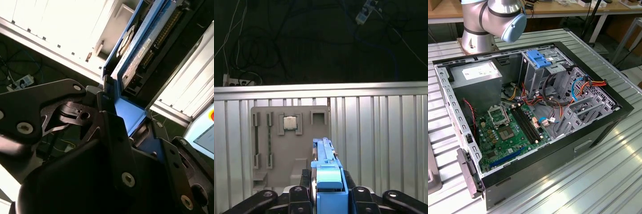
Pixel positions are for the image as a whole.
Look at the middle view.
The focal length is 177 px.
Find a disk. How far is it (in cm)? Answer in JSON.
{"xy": [328, 175], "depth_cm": 12.1}
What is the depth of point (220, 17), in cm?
130.2
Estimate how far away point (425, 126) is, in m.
0.488
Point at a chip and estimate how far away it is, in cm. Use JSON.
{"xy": [291, 122], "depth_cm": 45.9}
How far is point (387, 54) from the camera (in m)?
1.318
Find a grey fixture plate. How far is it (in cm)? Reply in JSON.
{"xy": [285, 147], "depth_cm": 47.2}
